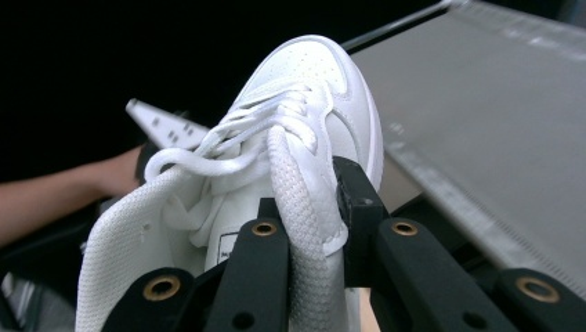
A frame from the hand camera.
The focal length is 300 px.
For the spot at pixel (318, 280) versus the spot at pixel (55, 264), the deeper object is the spot at pixel (55, 264).
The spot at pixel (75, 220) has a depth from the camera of 0.446 metres.
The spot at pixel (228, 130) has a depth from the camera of 0.138 metres.
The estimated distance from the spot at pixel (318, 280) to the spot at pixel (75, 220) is 0.503 metres.
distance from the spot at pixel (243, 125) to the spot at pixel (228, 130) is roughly 0.008 metres
